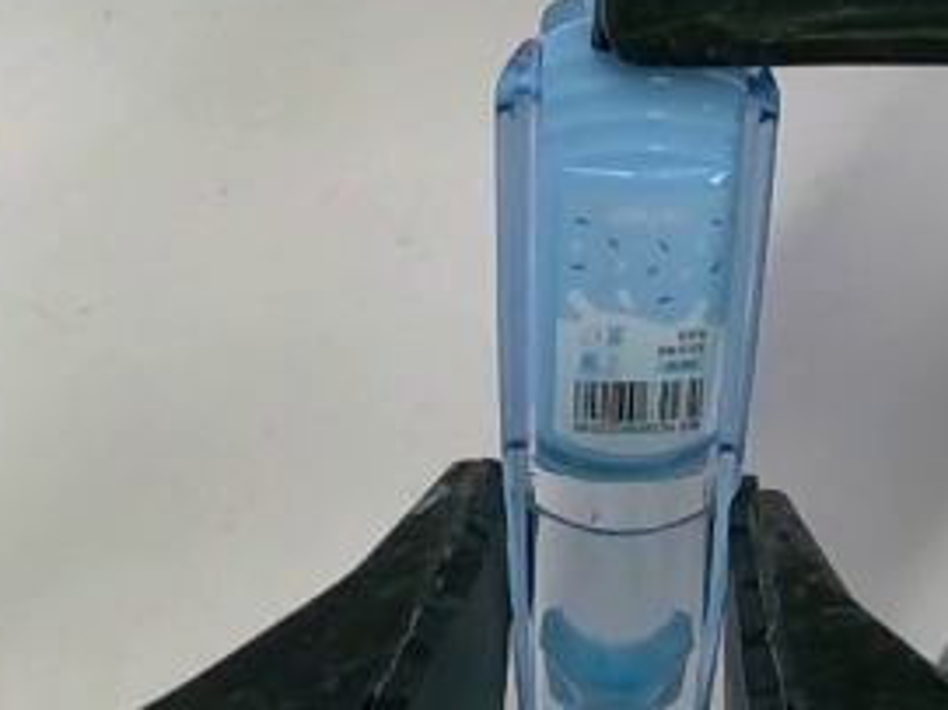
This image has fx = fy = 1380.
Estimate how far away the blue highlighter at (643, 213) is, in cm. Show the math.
Physical span ≈ 2.6 cm
Edge pixels: (501, 213), (767, 213)
Span in the image = 767 − 501 = 266 px
Depth = focal length × physical span ÷ span in the image = 1380 × 2.6 ÷ 266 = 13.5 cm
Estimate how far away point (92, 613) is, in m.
0.323
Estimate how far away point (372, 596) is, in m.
0.107
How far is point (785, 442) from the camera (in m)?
0.411
